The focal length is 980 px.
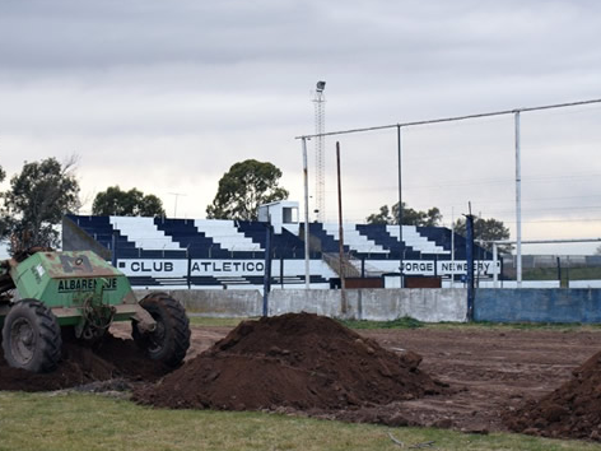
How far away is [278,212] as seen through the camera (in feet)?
167

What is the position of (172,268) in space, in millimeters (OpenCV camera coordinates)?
(-5260, 1755, 40068)

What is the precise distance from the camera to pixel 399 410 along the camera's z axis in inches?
394

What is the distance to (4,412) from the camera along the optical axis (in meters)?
10.1

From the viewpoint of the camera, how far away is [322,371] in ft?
36.1

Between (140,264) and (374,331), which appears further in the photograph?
(140,264)

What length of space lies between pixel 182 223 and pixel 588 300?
2788 centimetres

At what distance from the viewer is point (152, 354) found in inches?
529

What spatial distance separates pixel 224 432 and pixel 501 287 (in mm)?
18927

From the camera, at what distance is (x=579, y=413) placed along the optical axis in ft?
29.2

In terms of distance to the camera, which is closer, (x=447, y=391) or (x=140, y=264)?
(x=447, y=391)

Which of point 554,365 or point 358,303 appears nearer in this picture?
point 554,365

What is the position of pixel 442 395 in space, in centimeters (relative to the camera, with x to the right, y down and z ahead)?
(162, 195, 1134)

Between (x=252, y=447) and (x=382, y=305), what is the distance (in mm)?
16718

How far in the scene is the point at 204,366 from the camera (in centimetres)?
1099

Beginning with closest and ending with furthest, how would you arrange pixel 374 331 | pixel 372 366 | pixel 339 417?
1. pixel 339 417
2. pixel 372 366
3. pixel 374 331

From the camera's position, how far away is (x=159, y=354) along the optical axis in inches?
526

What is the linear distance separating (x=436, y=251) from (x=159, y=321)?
104ft

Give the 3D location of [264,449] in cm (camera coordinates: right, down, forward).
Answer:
(-30, 182, 797)

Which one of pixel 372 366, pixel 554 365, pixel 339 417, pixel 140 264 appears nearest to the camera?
pixel 339 417

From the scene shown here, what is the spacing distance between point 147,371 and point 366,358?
3.29 m

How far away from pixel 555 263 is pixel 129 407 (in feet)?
58.8

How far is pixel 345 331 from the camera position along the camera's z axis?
12.1 meters
